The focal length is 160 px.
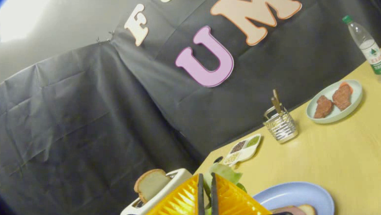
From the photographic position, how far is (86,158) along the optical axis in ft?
2.30

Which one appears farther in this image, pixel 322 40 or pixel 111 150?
pixel 111 150

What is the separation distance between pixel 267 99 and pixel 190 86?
0.48m

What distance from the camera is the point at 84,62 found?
1.04 m

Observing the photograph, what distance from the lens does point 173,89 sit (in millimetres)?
1078

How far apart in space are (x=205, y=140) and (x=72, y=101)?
0.95m

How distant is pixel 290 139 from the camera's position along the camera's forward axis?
446mm

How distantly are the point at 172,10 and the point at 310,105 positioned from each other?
39.25 inches

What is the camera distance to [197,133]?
3.552 feet

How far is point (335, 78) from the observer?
51.9cm

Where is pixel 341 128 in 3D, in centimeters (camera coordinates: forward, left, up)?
(27.1, -38.3, -5.9)

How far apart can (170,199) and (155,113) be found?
101.5 centimetres

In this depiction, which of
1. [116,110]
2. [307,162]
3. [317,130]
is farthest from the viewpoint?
[116,110]

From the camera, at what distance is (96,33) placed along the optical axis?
4.510ft

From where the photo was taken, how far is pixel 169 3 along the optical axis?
2.828 feet

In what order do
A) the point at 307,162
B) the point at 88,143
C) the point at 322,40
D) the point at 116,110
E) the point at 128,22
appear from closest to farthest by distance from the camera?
the point at 307,162
the point at 322,40
the point at 88,143
the point at 116,110
the point at 128,22

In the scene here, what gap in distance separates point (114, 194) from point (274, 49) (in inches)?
45.90

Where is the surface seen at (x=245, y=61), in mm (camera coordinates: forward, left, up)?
(765, -278, 276)

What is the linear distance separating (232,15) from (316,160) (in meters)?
0.81

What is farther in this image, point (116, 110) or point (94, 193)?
point (116, 110)

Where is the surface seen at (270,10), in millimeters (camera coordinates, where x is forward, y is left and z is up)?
(568, -364, 548)

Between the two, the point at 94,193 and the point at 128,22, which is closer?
the point at 94,193

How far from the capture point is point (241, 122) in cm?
90.4
